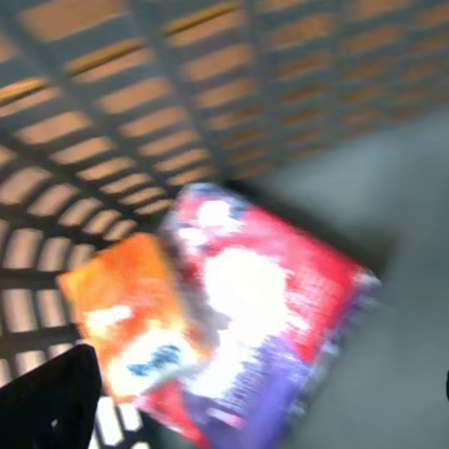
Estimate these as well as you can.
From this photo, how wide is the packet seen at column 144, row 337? The physical width of the packet seen at column 144, row 337 comes out to 5.0 cm.
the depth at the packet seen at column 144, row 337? Relative to the camera, the packet seen at column 144, row 337 sits at a depth of 20.5 cm.
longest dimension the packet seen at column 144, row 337 In real life, the packet seen at column 144, row 337 is about 7.7 cm long.
